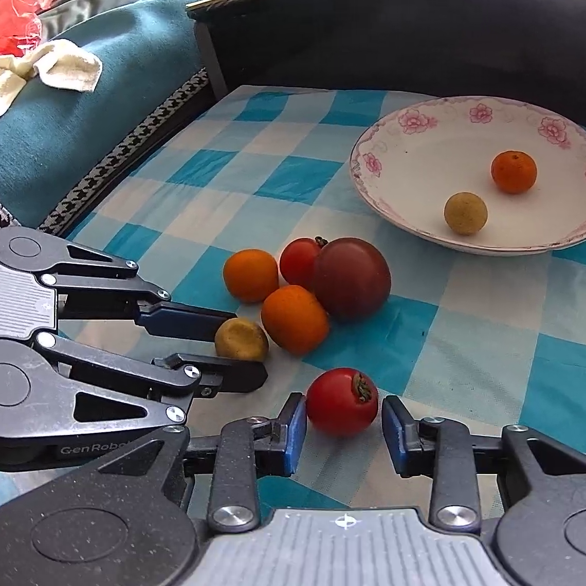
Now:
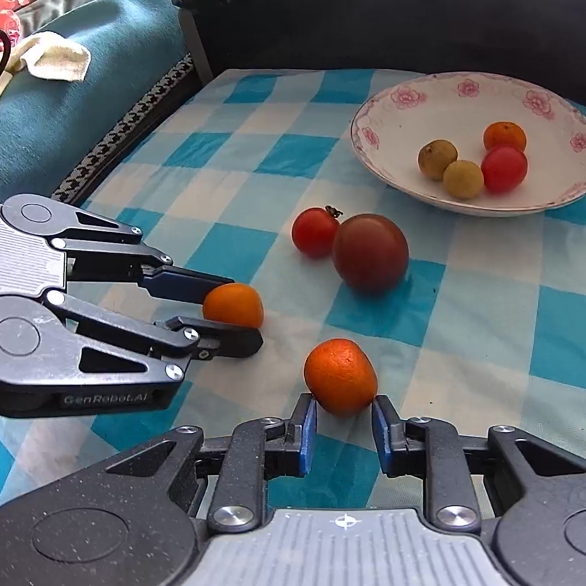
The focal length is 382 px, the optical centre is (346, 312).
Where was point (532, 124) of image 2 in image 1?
[545, 154]
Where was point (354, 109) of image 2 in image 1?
[359, 132]
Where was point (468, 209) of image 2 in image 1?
[467, 247]
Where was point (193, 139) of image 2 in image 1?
[199, 156]
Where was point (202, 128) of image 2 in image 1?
[209, 145]
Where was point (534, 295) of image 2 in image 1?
[532, 344]
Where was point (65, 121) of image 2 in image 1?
[74, 131]
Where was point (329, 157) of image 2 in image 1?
[330, 182]
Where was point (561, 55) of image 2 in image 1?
[579, 80]
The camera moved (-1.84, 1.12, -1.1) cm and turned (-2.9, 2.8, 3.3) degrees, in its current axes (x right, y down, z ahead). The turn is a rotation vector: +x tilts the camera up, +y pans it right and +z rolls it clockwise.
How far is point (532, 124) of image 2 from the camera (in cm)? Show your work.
Match in image 1: (545, 154)
Lens distortion: too large to triangulate
Depth ≈ 25.5 cm
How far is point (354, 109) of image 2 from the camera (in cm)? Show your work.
Match in image 1: (359, 132)
Lens distortion: too large to triangulate
Depth ≈ 32.0 cm
